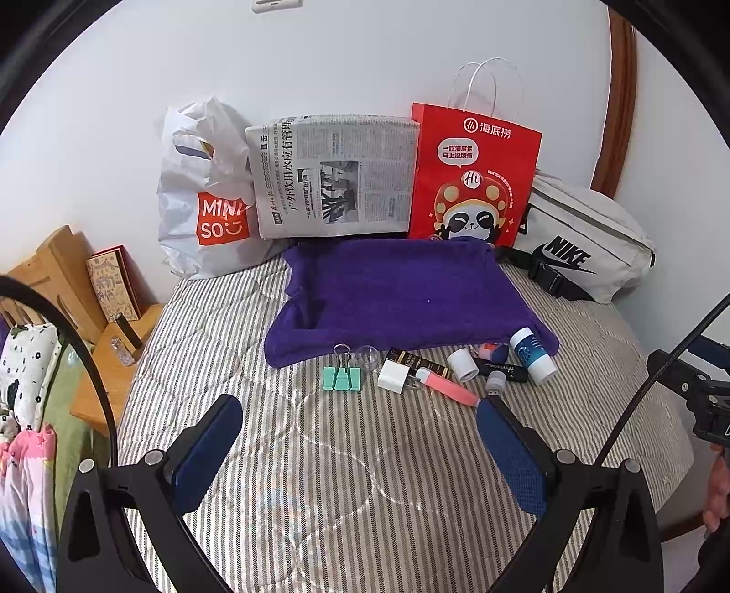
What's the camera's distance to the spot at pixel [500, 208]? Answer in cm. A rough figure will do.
It's 45 centimetres away.
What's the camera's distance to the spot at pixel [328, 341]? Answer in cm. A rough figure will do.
It's 32 centimetres away.
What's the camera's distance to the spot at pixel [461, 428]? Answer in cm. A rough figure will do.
It's 27 centimetres away.
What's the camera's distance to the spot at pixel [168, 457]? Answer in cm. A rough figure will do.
It's 6 centimetres away.
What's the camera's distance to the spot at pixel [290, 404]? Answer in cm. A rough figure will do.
It's 29 centimetres away.
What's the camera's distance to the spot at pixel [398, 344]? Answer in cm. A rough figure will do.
It's 34 centimetres away.
